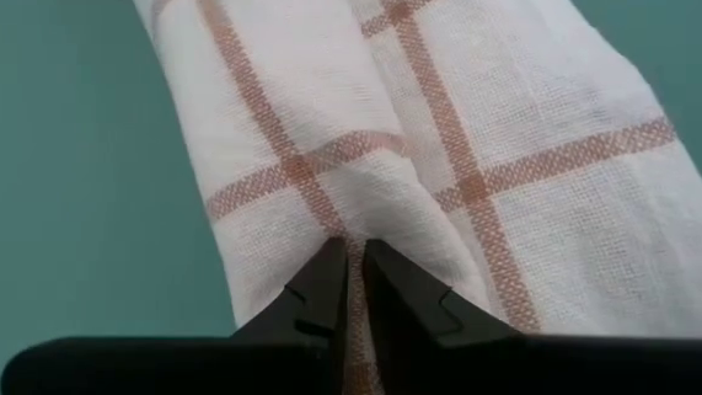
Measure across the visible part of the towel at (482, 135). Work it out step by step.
Physical span ≈ 11.8 cm
Edges: (201, 198), (654, 97)
Span in pixels = √((654 − 201)² + (198 − 97)²) = 464 px
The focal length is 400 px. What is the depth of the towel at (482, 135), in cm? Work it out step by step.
Depth = focal length × physical span / span in pixels = 400 × 11.8 / 464 = 10.2 cm
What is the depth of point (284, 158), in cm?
10.7
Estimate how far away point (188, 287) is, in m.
0.142
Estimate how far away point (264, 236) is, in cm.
10.6
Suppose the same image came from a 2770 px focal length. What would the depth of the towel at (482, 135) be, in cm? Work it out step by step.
Depth = focal length × physical span / span in pixels = 2770 × 11.8 / 464 = 70.4 cm
